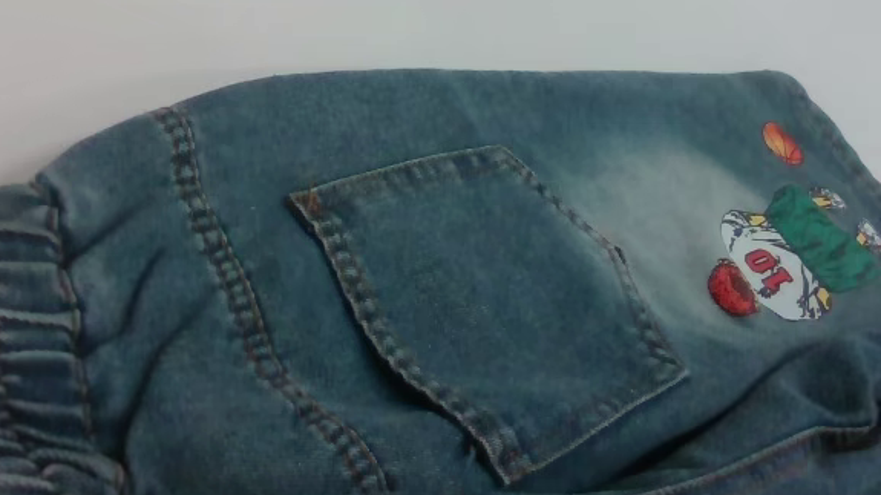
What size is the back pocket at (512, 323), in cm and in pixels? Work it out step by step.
Actual size: about 12.3 cm
Edge pixels: (409, 162), (585, 437)
Size in pixels = sqrt((585 - 409)^2 + (437 - 162)^2) = 326 px
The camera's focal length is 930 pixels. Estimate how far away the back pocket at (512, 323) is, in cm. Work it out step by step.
Depth = focal length * actual size / size in pixels = 930 * 12.3 / 326 = 35.1 cm
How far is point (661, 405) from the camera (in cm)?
33.3
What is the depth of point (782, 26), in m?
0.631
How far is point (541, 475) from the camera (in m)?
0.289
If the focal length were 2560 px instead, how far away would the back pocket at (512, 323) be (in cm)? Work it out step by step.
Depth = focal length * actual size / size in pixels = 2560 * 12.3 / 326 = 96.6 cm
